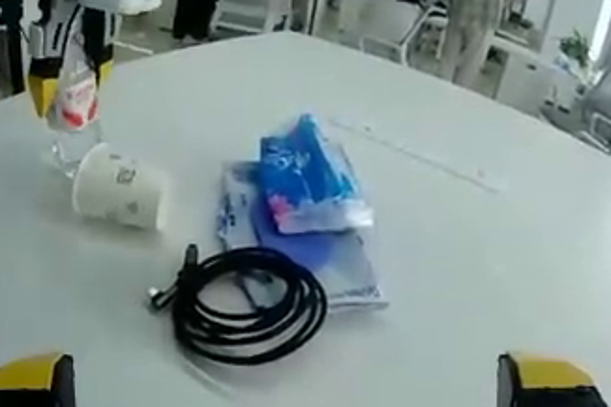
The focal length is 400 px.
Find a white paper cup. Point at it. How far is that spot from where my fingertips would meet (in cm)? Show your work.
Where the fingertips would meet: at (316, 350), depth ≈ 12.8 cm
White paper cup: at (117, 188), depth ≈ 31.8 cm
Ahead = object depth − fingertip depth = 31.8 − 12.8 = 19.0 cm
Right of the fingertips ≈ -15.4 cm
Down from the fingertips ≈ -5.6 cm
Total distance = √(ahead² + right² + down²) = √(19.0² + (-15.4)² + (-5.6)²) = 25.1 cm
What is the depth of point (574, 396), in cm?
6.8
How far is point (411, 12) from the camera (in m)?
2.333
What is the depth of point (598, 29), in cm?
376.8
